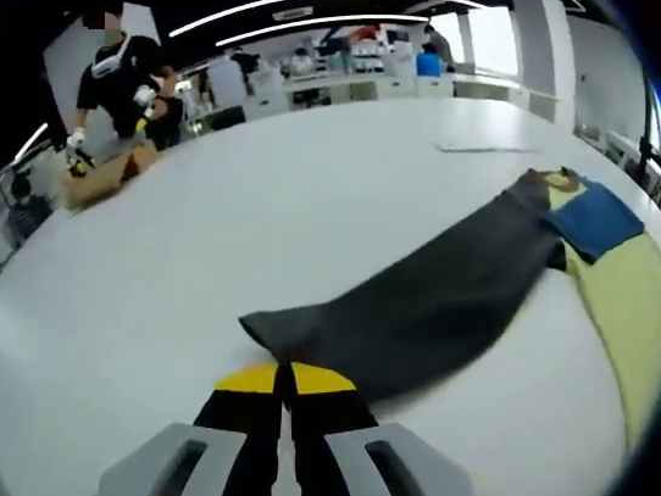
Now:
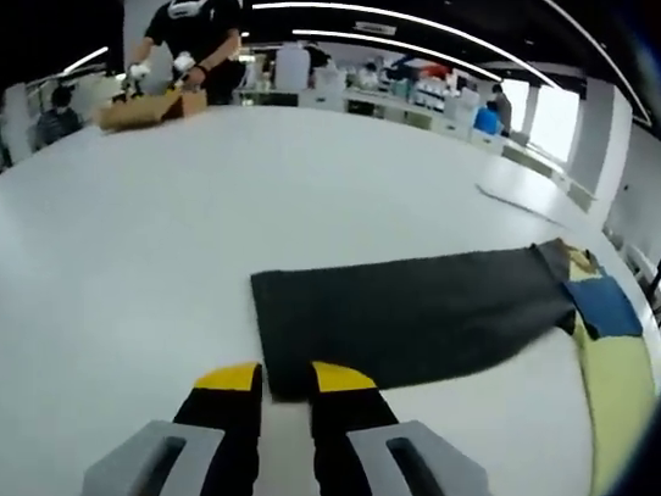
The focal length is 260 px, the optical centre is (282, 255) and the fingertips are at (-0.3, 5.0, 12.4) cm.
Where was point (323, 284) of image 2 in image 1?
[308, 315]
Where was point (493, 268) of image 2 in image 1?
[471, 235]
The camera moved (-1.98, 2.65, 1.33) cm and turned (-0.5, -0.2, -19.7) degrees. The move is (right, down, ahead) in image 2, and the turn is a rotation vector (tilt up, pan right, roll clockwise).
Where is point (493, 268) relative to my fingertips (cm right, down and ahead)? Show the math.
Match in image 1: (471, 235)
Lens distortion: too large to triangulate
Depth by eye: about 18.7 cm
Right of the camera: about 20.1 cm
Down from the camera: about 1.3 cm
Offset = (right, down, depth) - fingertips = (20.1, 1.3, 18.7) - (-0.3, 5.0, 12.4) = (20.4, -3.7, 6.3) cm
Between the fingers? no
